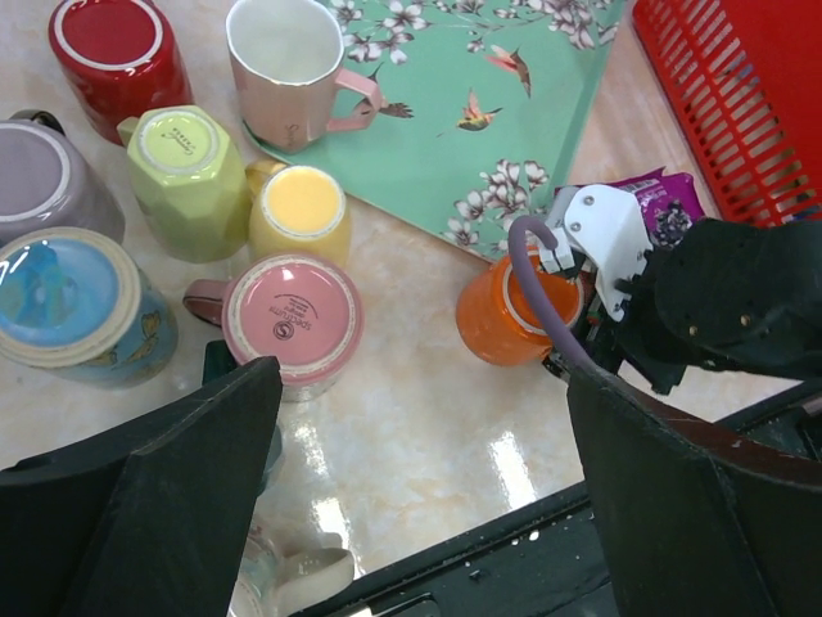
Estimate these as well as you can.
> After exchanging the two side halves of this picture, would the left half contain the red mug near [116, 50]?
No
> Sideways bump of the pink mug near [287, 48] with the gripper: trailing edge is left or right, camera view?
Right
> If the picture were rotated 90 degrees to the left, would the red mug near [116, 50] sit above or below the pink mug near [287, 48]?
Below
